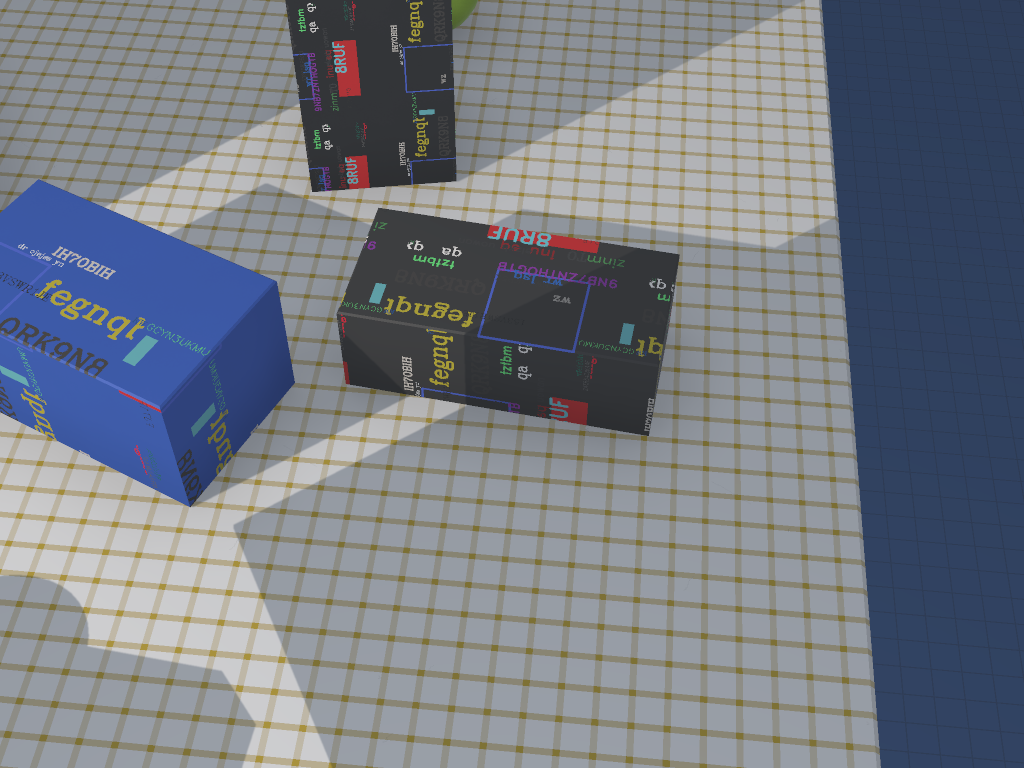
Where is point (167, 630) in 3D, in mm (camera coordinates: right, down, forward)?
(-131, 94, 520)

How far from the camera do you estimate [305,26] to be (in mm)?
599

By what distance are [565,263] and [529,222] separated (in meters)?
0.089

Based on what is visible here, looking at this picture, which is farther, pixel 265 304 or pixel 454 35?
pixel 454 35

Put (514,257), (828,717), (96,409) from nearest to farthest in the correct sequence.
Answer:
1. (828,717)
2. (96,409)
3. (514,257)

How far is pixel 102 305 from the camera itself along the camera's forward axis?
53.7cm

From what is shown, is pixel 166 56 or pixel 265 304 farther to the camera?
pixel 166 56

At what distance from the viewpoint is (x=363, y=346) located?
0.574 meters

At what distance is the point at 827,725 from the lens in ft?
1.635

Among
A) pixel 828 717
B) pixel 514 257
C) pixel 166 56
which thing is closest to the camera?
pixel 828 717

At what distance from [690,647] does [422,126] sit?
28.2 centimetres

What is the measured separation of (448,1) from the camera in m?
0.598

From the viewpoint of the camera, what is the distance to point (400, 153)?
662 millimetres

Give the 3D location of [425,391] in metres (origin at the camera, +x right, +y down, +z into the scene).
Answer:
(-0.037, 0.003, 0.589)

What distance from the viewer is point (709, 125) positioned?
71.0cm

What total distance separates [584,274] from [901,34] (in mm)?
1450

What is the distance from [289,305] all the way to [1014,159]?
4.349 feet

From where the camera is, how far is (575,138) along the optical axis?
703mm

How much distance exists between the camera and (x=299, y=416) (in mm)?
586

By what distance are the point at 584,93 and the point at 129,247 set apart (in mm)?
276

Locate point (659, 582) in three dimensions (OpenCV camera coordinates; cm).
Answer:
(5.8, 7.8, 53.6)

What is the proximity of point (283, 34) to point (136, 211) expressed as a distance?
0.153 meters
